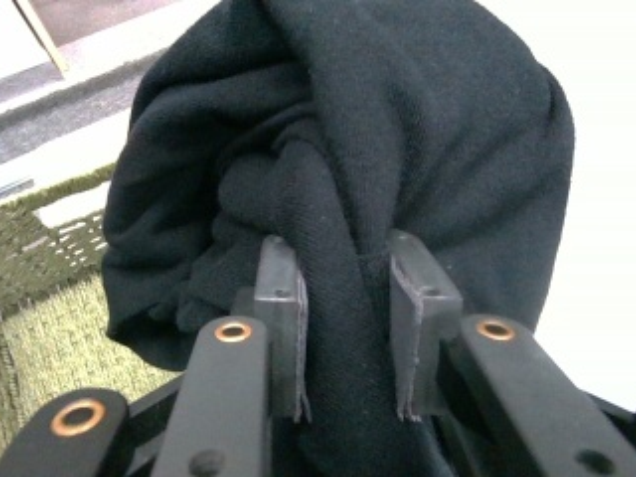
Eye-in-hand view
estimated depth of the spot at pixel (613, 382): 0.364 m
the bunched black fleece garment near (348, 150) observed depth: 0.093 m
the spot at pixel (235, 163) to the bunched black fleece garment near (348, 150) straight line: 0.040 m
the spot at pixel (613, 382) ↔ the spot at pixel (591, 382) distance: 0.018 m
